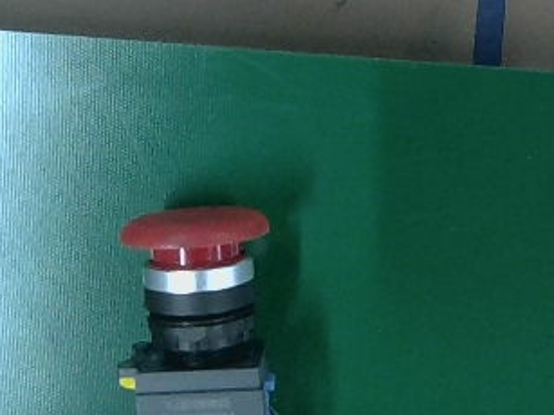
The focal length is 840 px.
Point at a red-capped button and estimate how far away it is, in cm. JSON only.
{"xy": [190, 239], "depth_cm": 21.4}
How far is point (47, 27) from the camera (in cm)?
31.0
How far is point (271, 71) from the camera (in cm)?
24.1
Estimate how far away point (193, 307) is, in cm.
21.3
